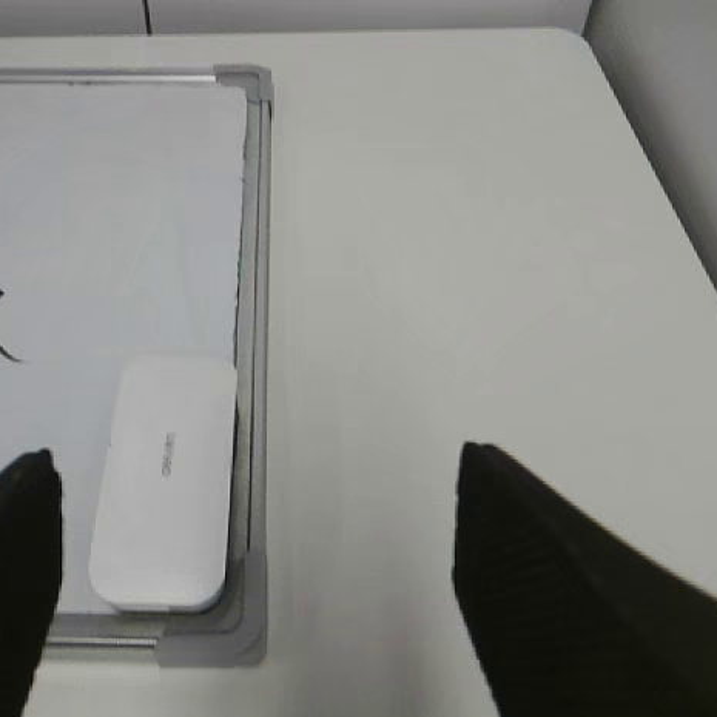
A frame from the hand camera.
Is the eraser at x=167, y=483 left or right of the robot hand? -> The eraser at x=167, y=483? left.
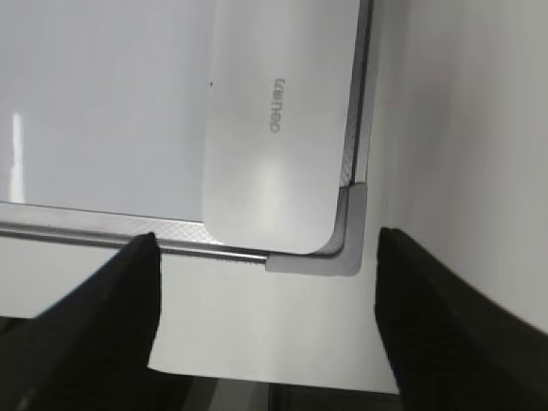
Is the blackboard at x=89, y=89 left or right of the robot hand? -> The blackboard at x=89, y=89? left.
